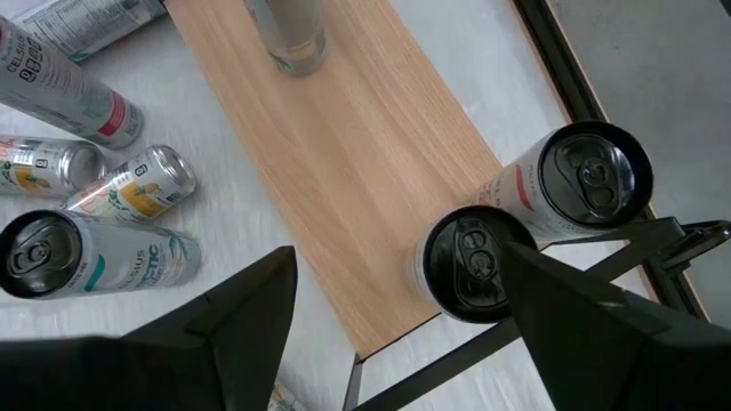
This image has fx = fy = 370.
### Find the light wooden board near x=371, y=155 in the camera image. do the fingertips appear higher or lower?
lower

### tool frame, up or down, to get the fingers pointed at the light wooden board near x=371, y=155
down

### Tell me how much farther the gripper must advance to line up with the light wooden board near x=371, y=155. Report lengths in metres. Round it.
0.24 m

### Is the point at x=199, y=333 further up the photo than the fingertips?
no

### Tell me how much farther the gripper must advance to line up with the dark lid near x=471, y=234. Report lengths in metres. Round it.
0.06 m

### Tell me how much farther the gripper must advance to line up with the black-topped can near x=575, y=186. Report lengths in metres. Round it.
0.07 m

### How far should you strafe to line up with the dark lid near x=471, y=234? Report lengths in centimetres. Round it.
right 4 cm

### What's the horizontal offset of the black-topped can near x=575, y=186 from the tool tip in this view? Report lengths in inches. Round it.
right 4 in

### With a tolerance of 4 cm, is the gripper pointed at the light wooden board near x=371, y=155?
yes

